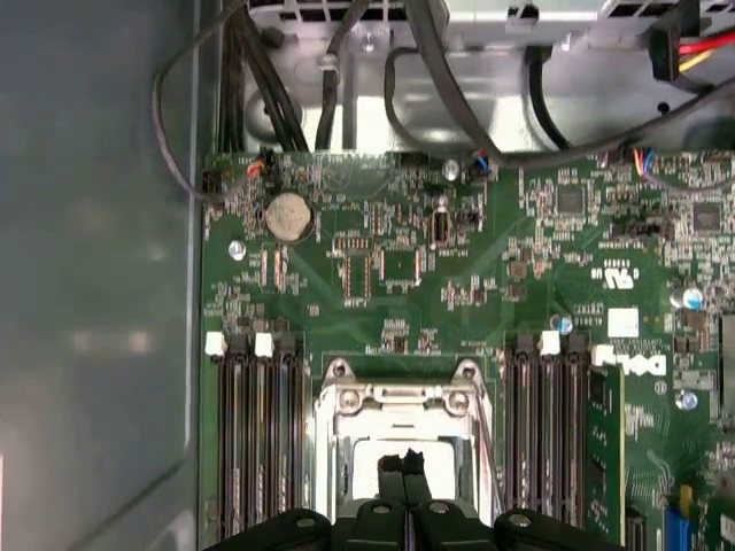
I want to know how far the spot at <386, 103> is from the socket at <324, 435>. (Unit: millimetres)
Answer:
155 mm
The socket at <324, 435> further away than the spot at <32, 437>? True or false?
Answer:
True
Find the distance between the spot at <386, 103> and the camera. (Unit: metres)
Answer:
0.216 m
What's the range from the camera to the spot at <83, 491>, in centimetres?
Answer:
12.8 cm
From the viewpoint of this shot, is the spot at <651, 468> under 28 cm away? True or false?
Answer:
True
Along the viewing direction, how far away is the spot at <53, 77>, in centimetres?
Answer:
11.7 cm
